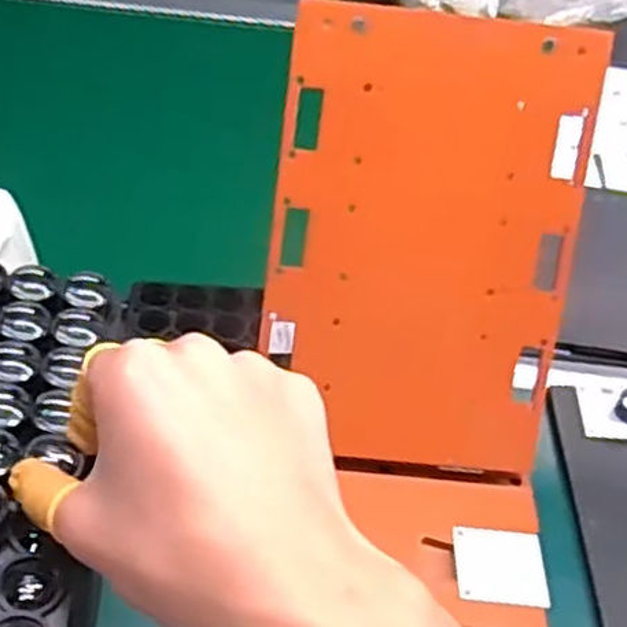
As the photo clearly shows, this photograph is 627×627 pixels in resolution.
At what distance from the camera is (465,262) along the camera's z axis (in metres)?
0.503

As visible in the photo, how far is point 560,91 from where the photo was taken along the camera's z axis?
19.62 inches

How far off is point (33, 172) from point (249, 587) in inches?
29.41

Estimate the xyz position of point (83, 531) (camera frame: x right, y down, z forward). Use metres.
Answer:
(-0.071, 0.067, 0.267)

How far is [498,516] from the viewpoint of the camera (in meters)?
0.511

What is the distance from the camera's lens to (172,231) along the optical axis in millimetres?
893

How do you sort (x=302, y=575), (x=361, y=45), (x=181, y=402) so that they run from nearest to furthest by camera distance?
(x=302, y=575) < (x=181, y=402) < (x=361, y=45)

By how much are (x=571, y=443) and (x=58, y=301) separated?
14.01 inches

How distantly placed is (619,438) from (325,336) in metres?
0.230

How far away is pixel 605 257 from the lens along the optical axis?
0.737m

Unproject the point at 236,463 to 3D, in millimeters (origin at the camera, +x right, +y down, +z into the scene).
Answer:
(-22, 43, 256)

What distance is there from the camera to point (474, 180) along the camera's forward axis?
1.635 ft

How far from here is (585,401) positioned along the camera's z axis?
62.0 centimetres

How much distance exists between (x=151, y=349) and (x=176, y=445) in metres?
0.034

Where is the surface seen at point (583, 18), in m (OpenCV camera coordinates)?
(0.260, -0.284, 0.977)

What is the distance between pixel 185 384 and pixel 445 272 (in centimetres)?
26.2

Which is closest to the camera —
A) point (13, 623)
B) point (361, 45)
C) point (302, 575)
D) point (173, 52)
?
point (302, 575)

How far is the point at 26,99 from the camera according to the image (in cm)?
89.2

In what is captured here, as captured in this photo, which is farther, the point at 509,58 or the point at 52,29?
the point at 52,29

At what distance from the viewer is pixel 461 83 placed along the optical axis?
48.9 cm

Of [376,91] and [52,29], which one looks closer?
[376,91]

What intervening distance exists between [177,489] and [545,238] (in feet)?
1.025

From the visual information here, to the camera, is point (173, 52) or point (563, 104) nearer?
point (563, 104)
